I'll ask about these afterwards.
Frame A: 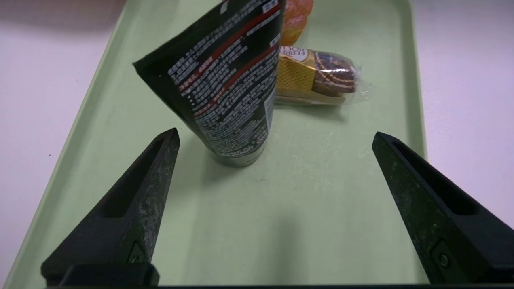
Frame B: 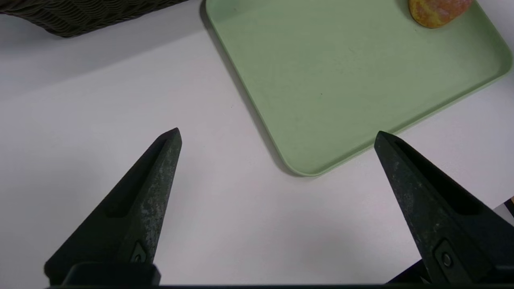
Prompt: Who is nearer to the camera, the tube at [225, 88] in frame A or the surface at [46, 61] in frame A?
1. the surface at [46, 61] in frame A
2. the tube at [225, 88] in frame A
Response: 2.

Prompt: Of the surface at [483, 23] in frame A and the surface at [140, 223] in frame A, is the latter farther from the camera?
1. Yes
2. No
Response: 2.

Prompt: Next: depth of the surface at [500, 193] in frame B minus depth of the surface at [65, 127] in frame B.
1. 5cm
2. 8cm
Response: 1.

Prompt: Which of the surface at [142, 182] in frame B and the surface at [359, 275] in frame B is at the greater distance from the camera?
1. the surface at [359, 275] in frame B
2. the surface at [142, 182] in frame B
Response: 1.

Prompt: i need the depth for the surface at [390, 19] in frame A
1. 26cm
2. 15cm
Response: 1.

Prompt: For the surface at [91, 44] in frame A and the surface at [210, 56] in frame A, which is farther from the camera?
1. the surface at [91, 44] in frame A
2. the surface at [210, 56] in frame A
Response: 1.

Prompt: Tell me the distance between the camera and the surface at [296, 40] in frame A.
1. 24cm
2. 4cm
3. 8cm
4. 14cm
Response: 1.

